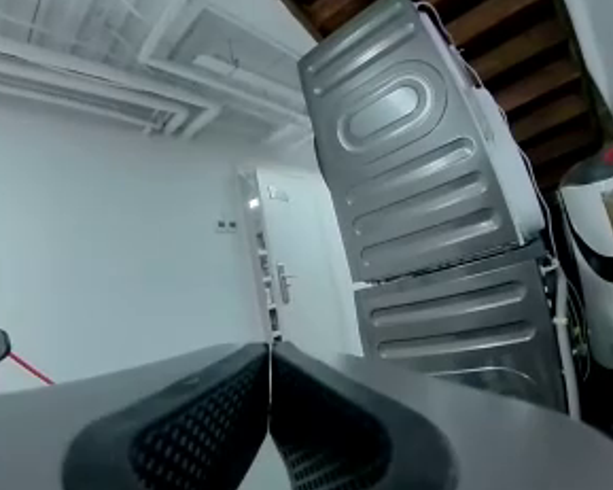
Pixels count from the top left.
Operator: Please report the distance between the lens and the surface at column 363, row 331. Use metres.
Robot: about 0.963 metres
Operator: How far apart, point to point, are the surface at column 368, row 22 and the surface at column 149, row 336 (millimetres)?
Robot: about 2074 millimetres
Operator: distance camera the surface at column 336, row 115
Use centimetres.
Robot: about 98.0 centimetres
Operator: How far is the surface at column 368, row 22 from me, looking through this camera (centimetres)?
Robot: about 87.8 centimetres
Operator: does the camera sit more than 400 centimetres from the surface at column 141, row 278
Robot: nope
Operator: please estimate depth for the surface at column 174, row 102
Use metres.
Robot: about 1.985 metres
